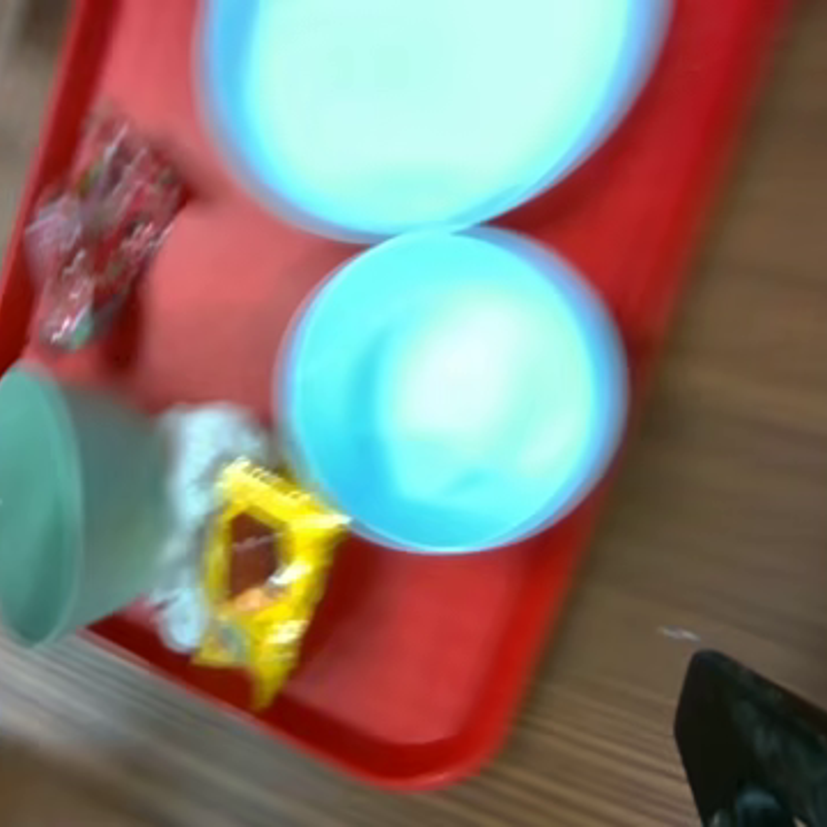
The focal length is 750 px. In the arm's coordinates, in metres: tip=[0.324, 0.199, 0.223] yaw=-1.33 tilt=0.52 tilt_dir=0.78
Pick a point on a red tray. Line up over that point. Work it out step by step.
Red tray: pixel (396, 701)
Going straight down, the gripper lands at: (480, 504)
Error right in the picture ≈ -0.037 m
Error up in the picture ≈ -0.090 m
Picture right, in the arm's axes = (cos(yaw), sin(yaw)) = (cos(-1.33), sin(-1.33)) = (0.238, -0.971)
Picture up, in the arm's axes = (-sin(yaw), cos(yaw)) = (0.971, 0.238)
Move = error right × picture right + error up × picture up = -0.037 × (0.238, -0.971) + (-0.090) × (0.971, 0.238) = (-0.096, 0.015) m
New position = tip + move = (0.324, 0.199) + (-0.096, 0.015) = (0.228, 0.214) m
Length of the move = √((-0.096)² + 0.015²) = 0.097 m
Already lined up (within 0.02 m)? 0.097 ≥ 0.02, so no
